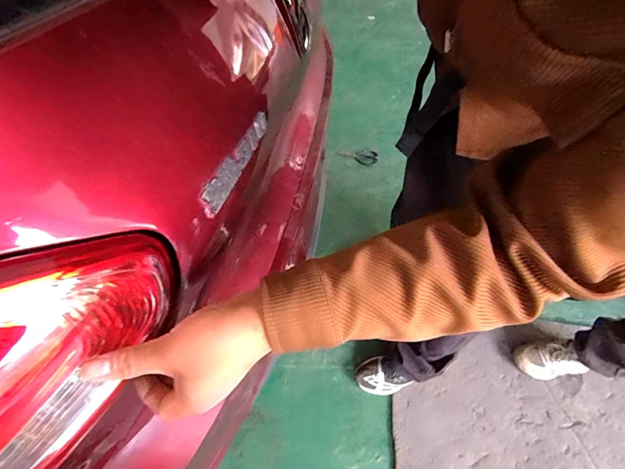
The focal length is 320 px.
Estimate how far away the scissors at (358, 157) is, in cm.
164.8
